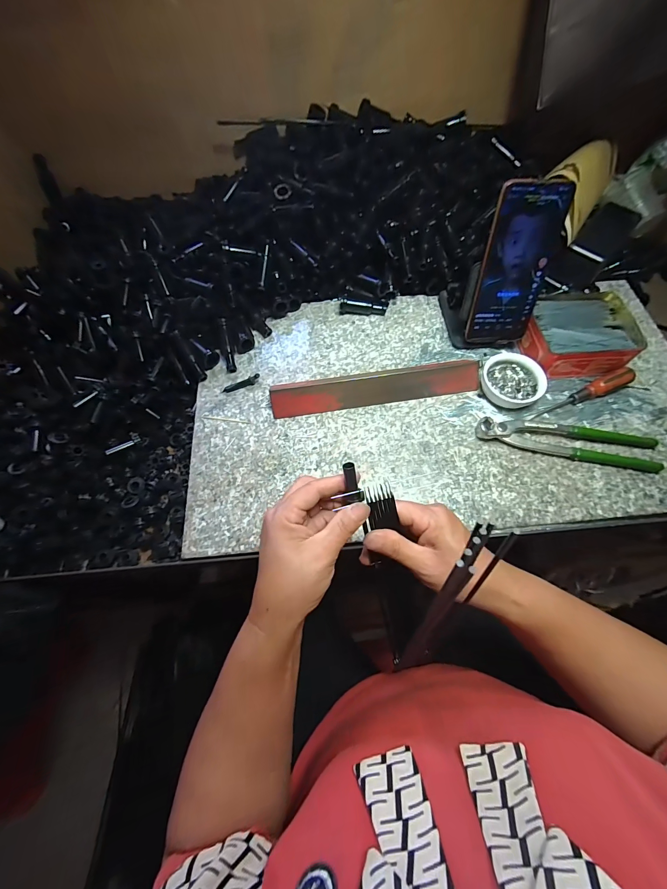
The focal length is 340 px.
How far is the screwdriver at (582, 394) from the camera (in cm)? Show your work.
Edge pixels: (528, 416), (636, 373)
Actual size across the line of sight ~ 14.2 cm
Size in pixels = sqrt((636 - 528)**2 + (416 - 373)**2) = 116 px
Distance from the camera = focal length * actual size / size in pixels = 340 * 14.2 / 116 = 41.6 cm
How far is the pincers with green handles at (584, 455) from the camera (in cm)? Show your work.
Edge pixels: (474, 431), (661, 463)
Actual size across the line of sight ~ 21.8 cm
Size in pixels = sqrt((661 - 474)**2 + (463 - 431)**2) = 190 px
Distance from the camera = focal length * actual size / size in pixels = 340 * 21.8 / 190 = 39.0 cm
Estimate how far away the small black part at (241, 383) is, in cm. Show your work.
Edge pixels: (222, 392), (259, 376)
Actual size across the line of sight ~ 5.2 cm
Size in pixels = sqrt((259 - 222)**2 + (392 - 376)**2) = 40 px
Distance from the camera = focal length * actual size / size in pixels = 340 * 5.2 / 40 = 44.2 cm
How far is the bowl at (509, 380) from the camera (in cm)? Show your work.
Edge pixels: (479, 380), (547, 380)
Actual size across the line of sight ~ 8.4 cm
Size in pixels = 547 - 479 = 68 px
Distance from the camera = focal length * actual size / size in pixels = 340 * 8.4 / 68 = 42.0 cm
